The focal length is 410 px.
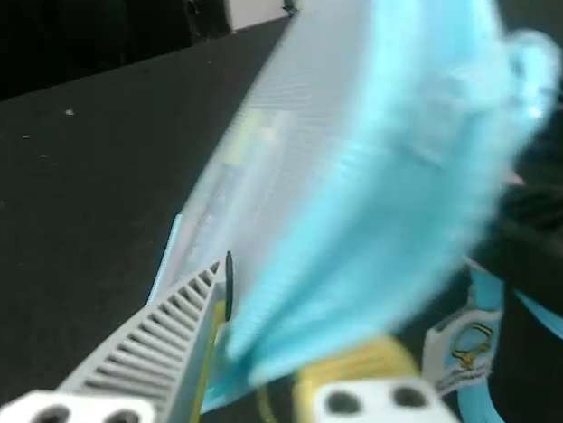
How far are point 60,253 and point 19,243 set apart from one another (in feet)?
0.125

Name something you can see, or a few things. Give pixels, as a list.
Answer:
- pouch (355, 176)

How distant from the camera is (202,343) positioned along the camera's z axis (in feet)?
0.310

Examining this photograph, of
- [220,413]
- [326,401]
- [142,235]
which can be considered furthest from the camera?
[142,235]

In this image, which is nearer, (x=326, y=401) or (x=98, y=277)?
(x=326, y=401)

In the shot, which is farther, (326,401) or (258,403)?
(258,403)

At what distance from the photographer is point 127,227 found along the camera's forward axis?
300 mm

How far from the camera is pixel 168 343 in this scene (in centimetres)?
9.1

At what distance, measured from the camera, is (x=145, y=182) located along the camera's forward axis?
32.9 cm

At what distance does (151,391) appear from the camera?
79mm

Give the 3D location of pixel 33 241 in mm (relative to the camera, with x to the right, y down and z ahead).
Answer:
(-182, 22, 301)

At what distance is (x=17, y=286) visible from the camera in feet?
0.904

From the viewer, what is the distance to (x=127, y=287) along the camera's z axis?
0.266m

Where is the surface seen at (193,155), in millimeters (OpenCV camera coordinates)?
(-74, -47, 344)

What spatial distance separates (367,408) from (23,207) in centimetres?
33.8

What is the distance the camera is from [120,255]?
0.932 ft
